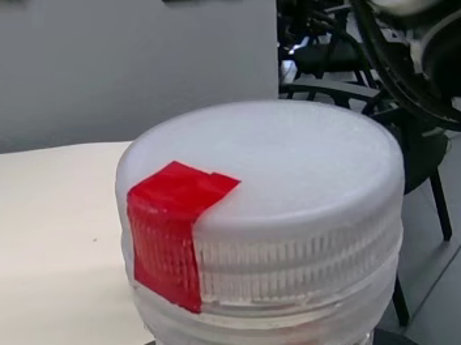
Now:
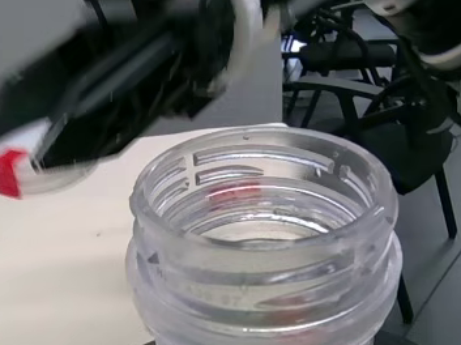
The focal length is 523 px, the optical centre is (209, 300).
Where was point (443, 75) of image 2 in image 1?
moved
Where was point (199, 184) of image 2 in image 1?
moved
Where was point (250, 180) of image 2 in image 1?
moved
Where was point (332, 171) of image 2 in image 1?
moved
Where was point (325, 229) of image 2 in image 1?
moved
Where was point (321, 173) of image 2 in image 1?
moved
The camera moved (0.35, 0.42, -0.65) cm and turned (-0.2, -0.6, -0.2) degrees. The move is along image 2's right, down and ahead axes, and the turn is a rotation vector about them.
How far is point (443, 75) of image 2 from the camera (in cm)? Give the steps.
Same point in image 1: it moved, so can't triangulate
Estimated depth: about 27.3 cm
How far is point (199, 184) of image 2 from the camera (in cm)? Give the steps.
Same point in image 1: it moved, so can't triangulate
Estimated depth: about 8.0 cm
